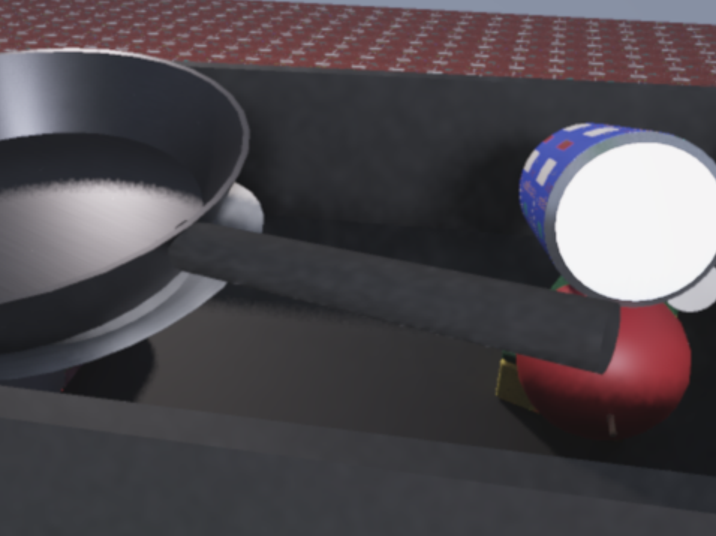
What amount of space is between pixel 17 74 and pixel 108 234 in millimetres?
146

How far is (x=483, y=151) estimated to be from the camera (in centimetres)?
56.2

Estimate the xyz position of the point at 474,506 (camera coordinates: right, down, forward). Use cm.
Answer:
(3.2, 6.6, 20.8)

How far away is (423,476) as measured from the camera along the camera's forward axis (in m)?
0.206

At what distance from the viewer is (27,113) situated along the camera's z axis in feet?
1.456

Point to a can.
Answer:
(626,211)

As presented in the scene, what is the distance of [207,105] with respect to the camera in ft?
1.343

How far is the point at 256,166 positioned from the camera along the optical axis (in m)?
0.592

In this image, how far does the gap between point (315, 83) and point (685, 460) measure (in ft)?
1.135

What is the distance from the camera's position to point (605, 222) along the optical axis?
0.285 meters

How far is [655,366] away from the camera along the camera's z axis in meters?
0.314

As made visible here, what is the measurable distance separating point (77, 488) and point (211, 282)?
4.59 inches

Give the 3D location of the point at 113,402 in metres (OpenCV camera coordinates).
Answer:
(-0.075, 0.041, 0.227)

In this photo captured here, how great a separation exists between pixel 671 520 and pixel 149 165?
1.054ft

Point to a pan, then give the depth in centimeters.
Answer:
(93,195), 39.4 centimeters

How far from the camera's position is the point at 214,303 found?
1.618 ft
